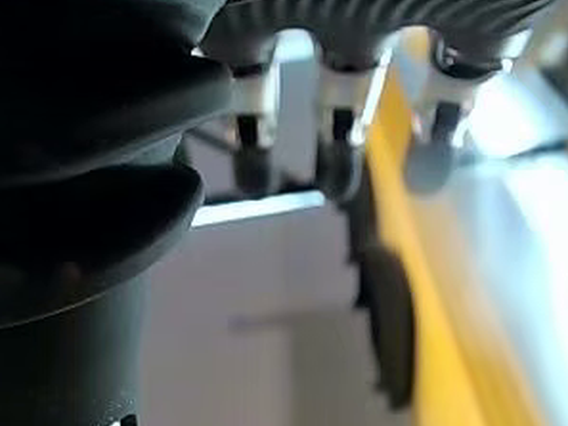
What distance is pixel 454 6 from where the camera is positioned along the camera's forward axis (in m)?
0.113

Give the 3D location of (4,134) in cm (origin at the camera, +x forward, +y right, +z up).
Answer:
(5.1, -2.5, 0.7)

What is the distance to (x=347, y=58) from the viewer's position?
14.2 centimetres

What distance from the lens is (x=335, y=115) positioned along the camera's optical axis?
171mm

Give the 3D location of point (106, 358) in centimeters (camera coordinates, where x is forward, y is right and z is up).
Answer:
(6.7, -2.1, -1.7)

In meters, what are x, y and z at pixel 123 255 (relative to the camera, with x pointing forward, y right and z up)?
(0.061, -0.017, -0.005)

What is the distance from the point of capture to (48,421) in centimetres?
6.5

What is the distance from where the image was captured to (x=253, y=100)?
0.540 feet

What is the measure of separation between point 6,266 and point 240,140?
4.95 inches

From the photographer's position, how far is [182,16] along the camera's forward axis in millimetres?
66

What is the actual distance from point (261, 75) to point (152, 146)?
0.099m

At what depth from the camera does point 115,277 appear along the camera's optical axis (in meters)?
0.061

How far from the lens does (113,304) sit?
6.5 cm

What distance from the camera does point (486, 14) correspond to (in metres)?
0.115

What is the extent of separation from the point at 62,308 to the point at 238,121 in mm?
119
